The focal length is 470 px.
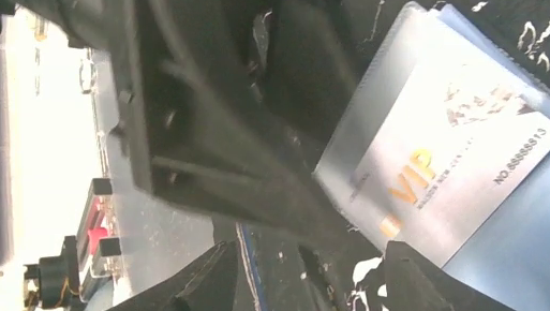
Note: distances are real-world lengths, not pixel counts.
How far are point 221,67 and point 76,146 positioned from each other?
3.421ft

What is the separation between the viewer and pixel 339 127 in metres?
0.20

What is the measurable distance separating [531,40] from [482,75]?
2.2 centimetres

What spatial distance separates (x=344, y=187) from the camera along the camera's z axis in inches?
8.20

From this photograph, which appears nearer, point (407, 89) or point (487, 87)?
point (487, 87)

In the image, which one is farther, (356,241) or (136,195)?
(136,195)

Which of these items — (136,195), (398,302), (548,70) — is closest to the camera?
(398,302)

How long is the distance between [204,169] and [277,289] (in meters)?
0.17

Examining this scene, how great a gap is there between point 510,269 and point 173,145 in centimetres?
12.9

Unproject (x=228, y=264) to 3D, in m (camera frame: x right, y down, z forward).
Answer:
(-0.013, 0.032, 0.135)

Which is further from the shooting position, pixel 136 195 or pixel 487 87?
pixel 136 195

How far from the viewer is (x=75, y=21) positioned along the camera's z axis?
182 millimetres

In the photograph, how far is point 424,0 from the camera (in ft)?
0.66

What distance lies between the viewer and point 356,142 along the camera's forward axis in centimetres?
19.8

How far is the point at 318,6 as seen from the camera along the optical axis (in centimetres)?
17.9

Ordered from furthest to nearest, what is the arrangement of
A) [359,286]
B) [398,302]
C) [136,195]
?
[136,195] > [359,286] > [398,302]

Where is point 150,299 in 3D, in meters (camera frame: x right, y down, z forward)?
(-0.025, 0.029, 0.095)

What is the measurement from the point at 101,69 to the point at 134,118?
2.500 ft

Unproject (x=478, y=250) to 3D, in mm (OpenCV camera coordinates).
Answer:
(75, 35, 164)

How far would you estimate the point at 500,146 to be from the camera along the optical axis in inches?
6.09

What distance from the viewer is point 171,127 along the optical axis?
0.17 metres

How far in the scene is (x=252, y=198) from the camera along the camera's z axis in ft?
0.59

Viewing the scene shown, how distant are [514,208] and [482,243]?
0.061 feet
